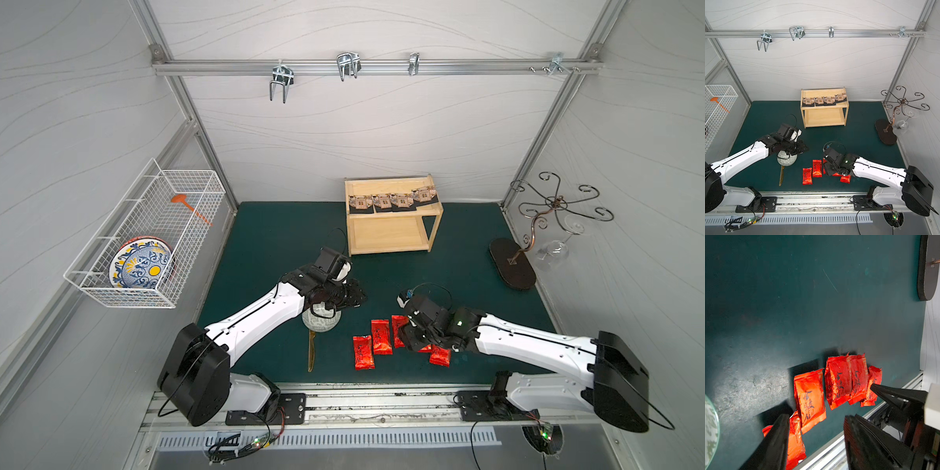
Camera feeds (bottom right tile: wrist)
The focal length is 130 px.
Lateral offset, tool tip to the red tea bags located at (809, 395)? 13 mm to the left.
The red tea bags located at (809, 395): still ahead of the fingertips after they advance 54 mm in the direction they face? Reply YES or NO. YES
